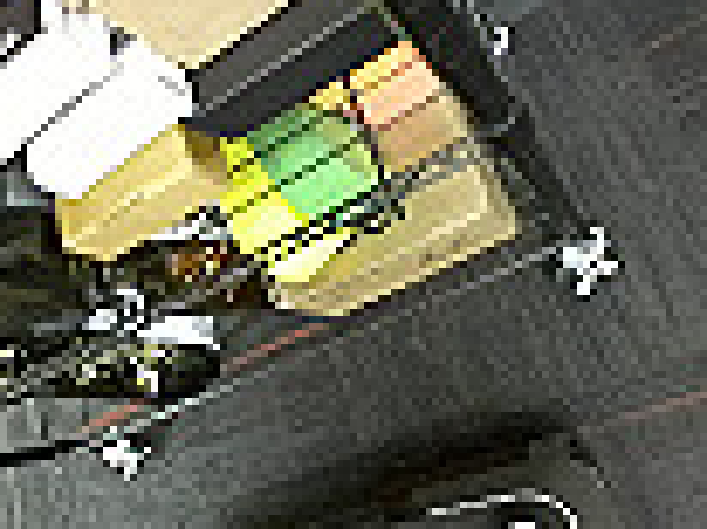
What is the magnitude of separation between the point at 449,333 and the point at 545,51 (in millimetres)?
465

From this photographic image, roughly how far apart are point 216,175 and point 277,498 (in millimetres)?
777

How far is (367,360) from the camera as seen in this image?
100.7cm

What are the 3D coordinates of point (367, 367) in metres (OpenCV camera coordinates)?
(0.024, 0.174, 1.005)

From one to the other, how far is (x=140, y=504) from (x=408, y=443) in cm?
59.2

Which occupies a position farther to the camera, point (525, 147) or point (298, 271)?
point (298, 271)

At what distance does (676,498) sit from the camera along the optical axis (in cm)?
77.8

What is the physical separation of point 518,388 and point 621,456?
0.166m

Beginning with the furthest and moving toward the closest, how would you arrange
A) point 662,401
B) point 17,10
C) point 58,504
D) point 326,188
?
1. point 58,504
2. point 662,401
3. point 326,188
4. point 17,10

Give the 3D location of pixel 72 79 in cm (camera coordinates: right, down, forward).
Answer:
(-16.9, -11.1, 36.6)

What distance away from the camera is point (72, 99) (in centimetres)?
40.4

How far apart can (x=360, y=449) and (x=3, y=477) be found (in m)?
0.927

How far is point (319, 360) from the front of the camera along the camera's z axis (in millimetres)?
1046

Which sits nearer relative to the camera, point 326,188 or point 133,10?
point 133,10

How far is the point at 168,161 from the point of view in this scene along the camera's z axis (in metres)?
0.419

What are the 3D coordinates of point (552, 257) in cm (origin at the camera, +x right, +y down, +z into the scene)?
(29.8, -1.0, 89.2)

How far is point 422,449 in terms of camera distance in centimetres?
94.2

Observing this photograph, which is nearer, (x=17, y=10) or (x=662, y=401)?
(x=17, y=10)

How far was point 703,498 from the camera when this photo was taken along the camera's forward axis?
2.503ft

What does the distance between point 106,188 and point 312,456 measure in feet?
2.317

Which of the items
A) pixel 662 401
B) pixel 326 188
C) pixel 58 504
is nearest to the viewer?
pixel 326 188

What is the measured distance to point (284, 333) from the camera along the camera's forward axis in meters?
1.079

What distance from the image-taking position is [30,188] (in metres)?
0.466
